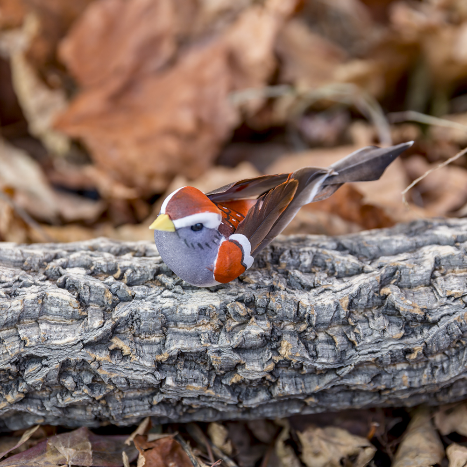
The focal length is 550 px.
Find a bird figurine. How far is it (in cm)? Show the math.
Location: (248, 214)
Endpoints: (160, 255), (413, 141)
Size in pixels = sqrt((413 - 160)^2 + (255 - 141)^2) = 277 px
True size ≈ 10.5 cm
Distance from the camera = focal length * true size / size in pixels = 550 * 10.5 / 277 = 20.8 cm
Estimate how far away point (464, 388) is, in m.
0.215
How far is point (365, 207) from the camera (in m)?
0.287
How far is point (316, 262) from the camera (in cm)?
22.3
